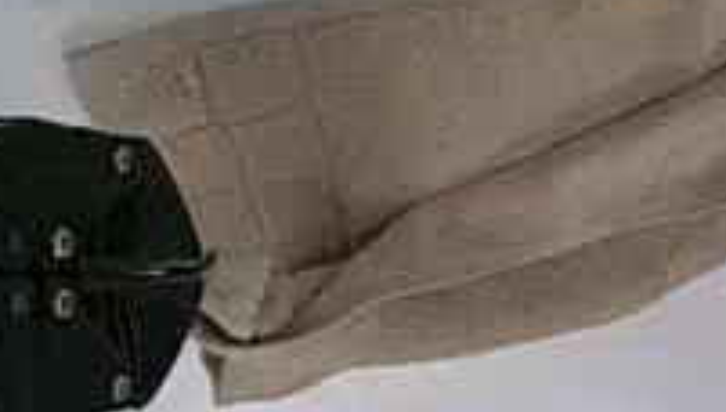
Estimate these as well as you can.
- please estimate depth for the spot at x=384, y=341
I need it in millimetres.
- 334 millimetres
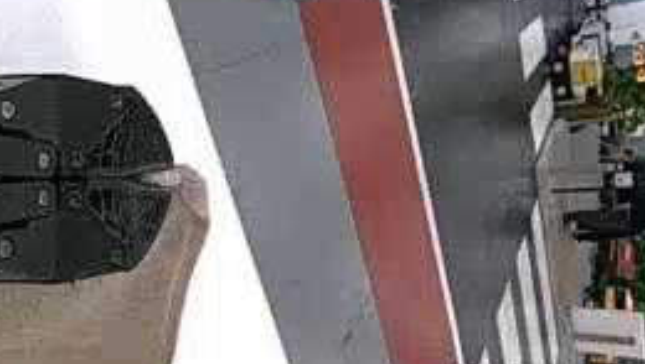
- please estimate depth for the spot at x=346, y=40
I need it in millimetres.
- 2485 millimetres
